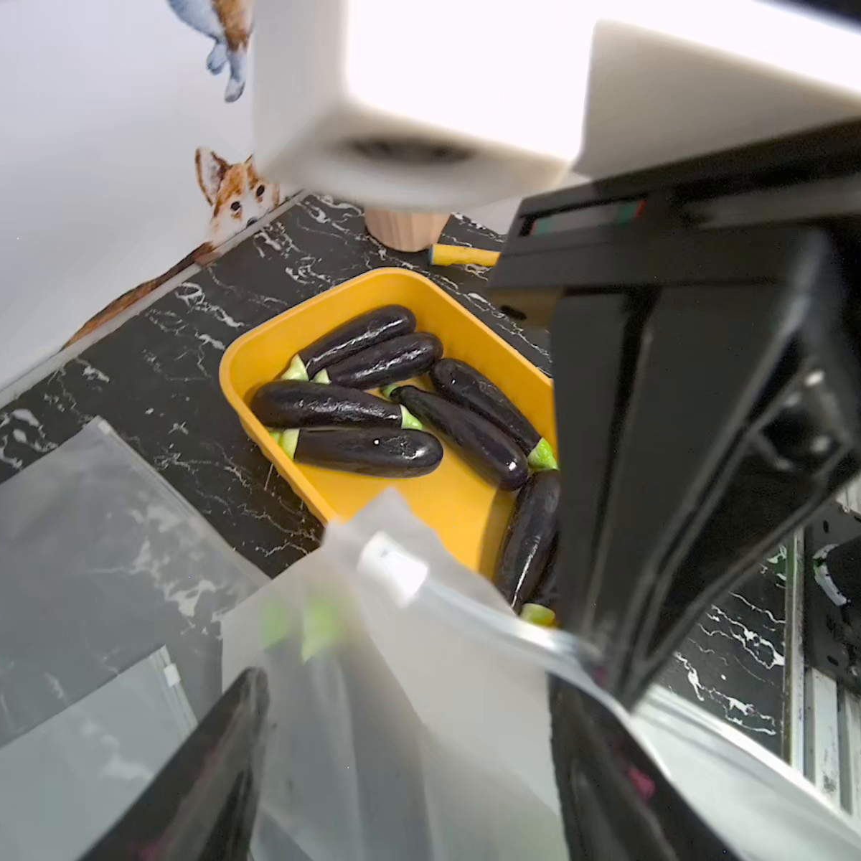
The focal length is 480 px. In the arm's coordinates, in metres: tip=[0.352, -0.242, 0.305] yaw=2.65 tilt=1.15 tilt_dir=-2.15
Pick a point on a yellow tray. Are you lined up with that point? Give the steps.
Yellow tray: at (465, 509)
Spot straight below the gripper: (332, 786)
Error right in the image ≈ 0.100 m
Error up in the image ≈ 0.194 m
Image right, in the arm's axes = (cos(yaw), sin(yaw)) = (cos(2.65), sin(2.65)) = (-0.882, 0.472)
Image up, in the arm's axes = (-sin(yaw), cos(yaw)) = (-0.472, -0.882)
Move = error right · image right + error up · image up = 0.100 · (-0.882, 0.472) + 0.194 · (-0.472, -0.882) = (-0.180, -0.124) m
Goal = tip + move = (0.352, -0.242) + (-0.180, -0.124) = (0.172, -0.366) m
Distance to move = √((-0.180)² + (-0.124)²) = 0.219 m
Lined up (within 0.02 m)? 0.219 ≥ 0.02, so no
